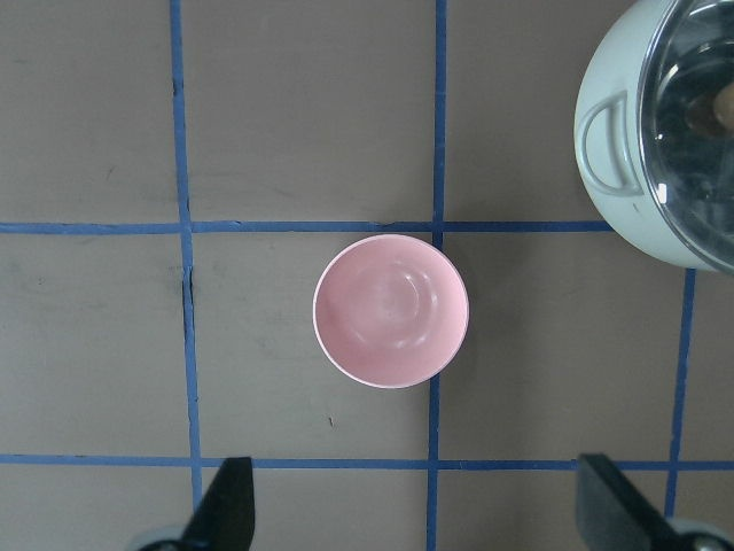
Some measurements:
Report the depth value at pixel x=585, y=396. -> 52.1 centimeters
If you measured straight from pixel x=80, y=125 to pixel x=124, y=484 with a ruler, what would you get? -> 36.0 centimeters
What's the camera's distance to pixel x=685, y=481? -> 53.1 centimeters
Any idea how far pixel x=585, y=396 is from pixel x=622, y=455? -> 7.3 centimeters
